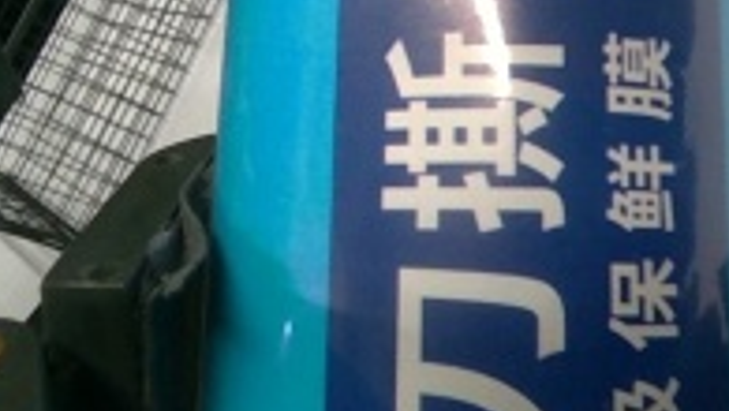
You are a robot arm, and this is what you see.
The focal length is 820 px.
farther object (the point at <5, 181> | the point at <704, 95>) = point at <5, 181>
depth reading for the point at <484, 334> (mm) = 67
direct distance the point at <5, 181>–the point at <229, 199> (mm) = 436
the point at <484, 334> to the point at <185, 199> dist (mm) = 36
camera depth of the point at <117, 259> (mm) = 74
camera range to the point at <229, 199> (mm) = 79
